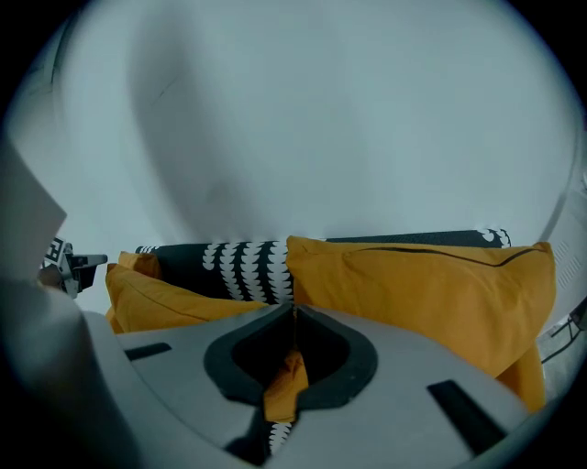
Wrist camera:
**Which is closer: point 276,232, point 369,175?
(A) point 369,175 (B) point 276,232**
A

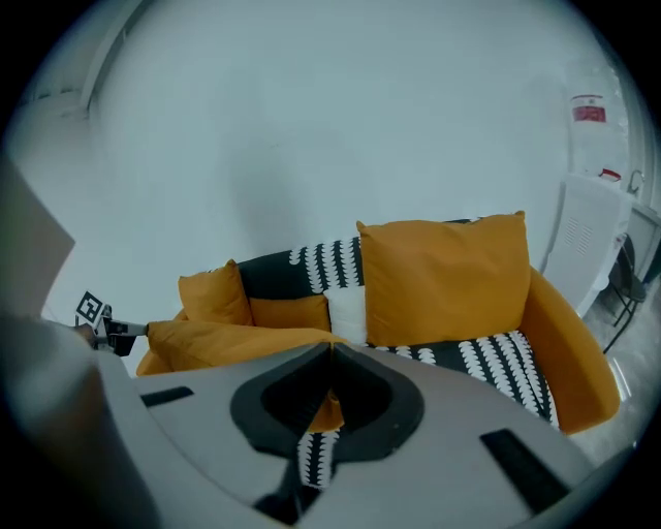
**Which is closer: point 419,189, point 282,199?
(A) point 282,199 (B) point 419,189**
B

